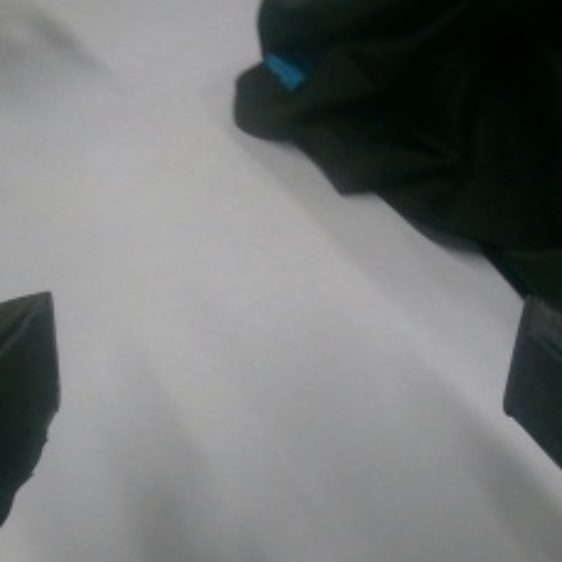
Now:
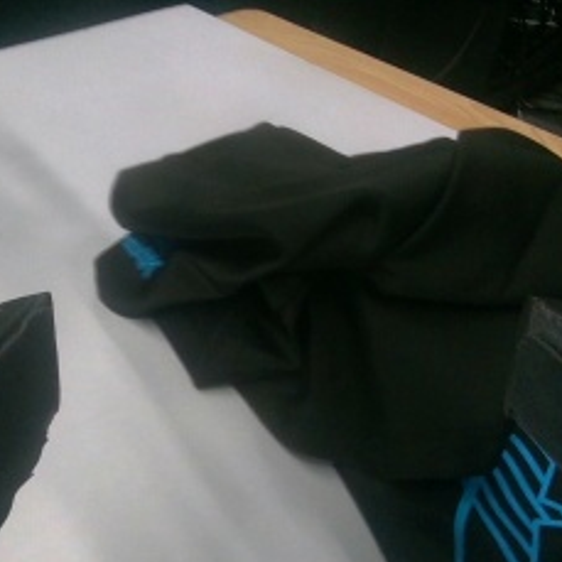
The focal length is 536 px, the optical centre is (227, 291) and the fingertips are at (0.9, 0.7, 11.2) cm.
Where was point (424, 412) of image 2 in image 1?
out of view
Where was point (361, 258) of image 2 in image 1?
[549, 1]
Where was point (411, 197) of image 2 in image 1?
out of view
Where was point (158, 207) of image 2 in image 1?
[314, 3]
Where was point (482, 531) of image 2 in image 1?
out of view
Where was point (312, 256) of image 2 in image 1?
[490, 7]
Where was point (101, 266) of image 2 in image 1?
[241, 89]
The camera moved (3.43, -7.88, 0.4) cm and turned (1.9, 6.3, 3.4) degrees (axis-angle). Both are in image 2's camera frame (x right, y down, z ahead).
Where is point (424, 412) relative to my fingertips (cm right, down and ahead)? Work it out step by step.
Same point in image 1: out of view, so can't triangulate
Depth ≈ 16.2 cm
Right of the camera = (x - centre x) * depth / focal length = (424 - 227) * 16.2 / 536 = 6.0 cm
Down from the camera = (y - centre y) * depth / focal length = (412 - 291) * 16.2 / 536 = 3.7 cm
Offset = (right, down, depth) - fingertips = (6.0, 3.7, 16.2) - (0.9, 0.7, 11.2) = (5.1, 3.0, 5.0) cm
Would closing now pinch that exact spot? no
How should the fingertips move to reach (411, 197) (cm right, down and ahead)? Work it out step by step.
Same point in image 1: out of view, so can't triangulate
Depth ≈ 15.4 cm
Right of the camera = (x - centre x) * depth / focal length = (411 - 227) * 15.4 / 536 = 5.3 cm
Down from the camera = (y - centre y) * depth / focal length = (197 - 291) * 15.4 / 536 = -2.7 cm
Offset = (right, down, depth) - fingertips = (5.3, -2.7, 15.4) - (0.9, 0.7, 11.2) = (4.4, -3.4, 4.2) cm
Would closing now pinch that exact spot? no
